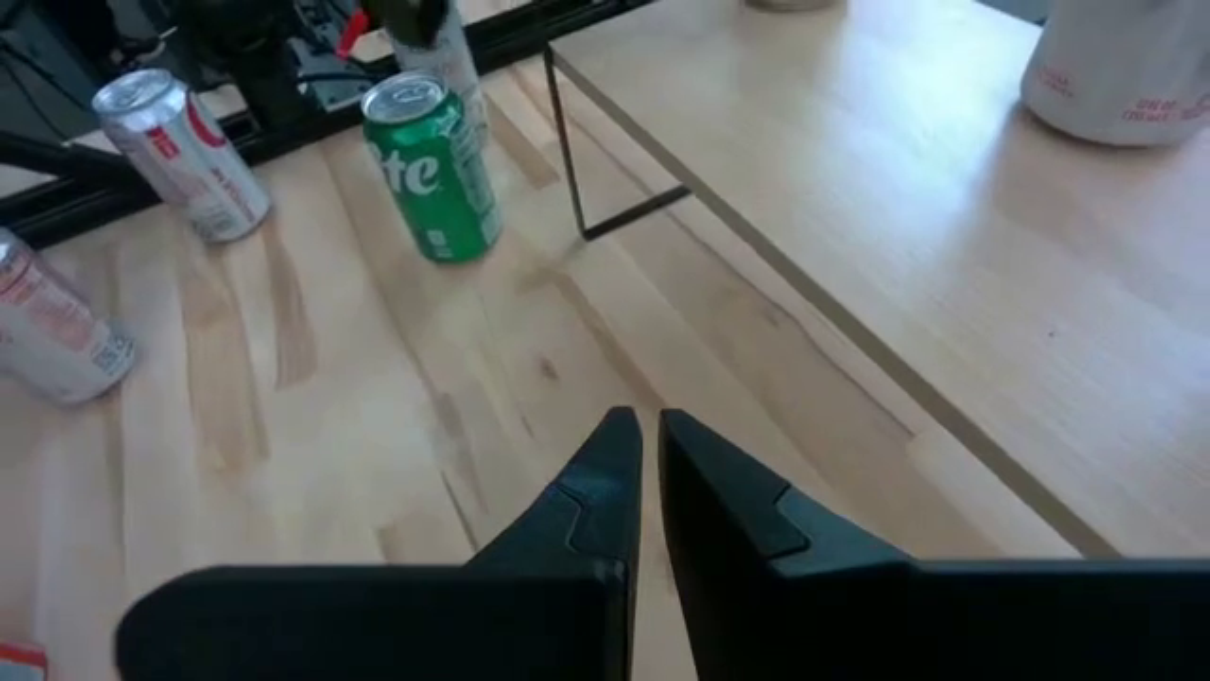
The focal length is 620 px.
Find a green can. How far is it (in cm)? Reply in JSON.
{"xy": [422, 140], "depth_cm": 36.5}
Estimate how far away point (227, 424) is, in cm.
38.9
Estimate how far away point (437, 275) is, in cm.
44.8
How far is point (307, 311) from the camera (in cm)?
44.3
